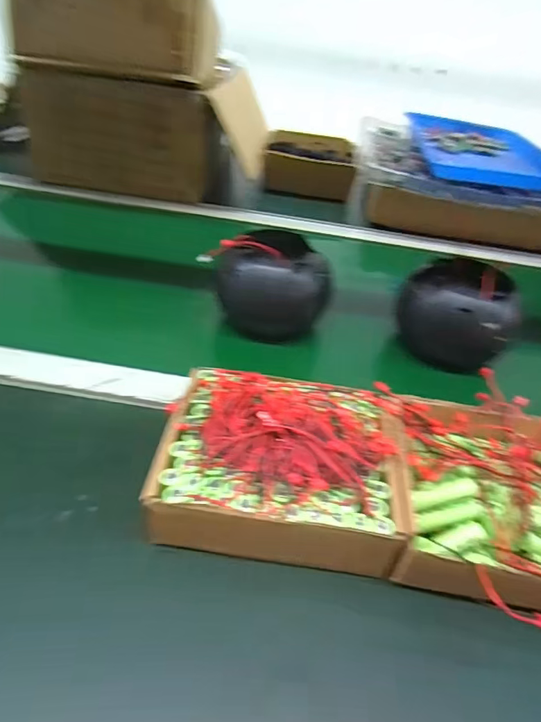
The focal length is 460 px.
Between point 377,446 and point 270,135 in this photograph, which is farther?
point 270,135

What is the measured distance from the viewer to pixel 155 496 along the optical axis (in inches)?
11.63

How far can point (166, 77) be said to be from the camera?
0.692 meters

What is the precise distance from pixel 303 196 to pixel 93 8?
18.20 inches

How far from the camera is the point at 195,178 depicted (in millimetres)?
785

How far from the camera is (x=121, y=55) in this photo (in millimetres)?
690

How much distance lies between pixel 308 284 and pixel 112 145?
0.519m

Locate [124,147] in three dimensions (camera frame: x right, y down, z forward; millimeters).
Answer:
(-250, -365, 792)

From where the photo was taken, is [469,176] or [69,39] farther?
[469,176]

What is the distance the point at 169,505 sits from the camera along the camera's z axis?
0.958 ft

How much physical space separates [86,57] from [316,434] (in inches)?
27.73

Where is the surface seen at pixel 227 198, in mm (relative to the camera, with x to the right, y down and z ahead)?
(-88, -329, 942)

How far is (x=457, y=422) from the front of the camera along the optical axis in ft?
1.276

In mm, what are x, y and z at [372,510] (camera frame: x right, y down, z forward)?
(66, 97, 301)

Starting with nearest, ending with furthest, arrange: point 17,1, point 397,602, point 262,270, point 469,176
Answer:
1. point 397,602
2. point 262,270
3. point 17,1
4. point 469,176

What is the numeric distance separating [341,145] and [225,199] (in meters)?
0.312

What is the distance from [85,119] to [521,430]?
787 millimetres

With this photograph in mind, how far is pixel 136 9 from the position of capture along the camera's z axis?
0.644m

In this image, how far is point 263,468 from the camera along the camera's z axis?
12.14 inches

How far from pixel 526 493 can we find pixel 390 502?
0.105 m

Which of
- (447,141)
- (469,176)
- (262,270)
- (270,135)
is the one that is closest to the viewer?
(262,270)

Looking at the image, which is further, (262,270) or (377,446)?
(262,270)

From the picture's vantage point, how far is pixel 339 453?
30.6 cm
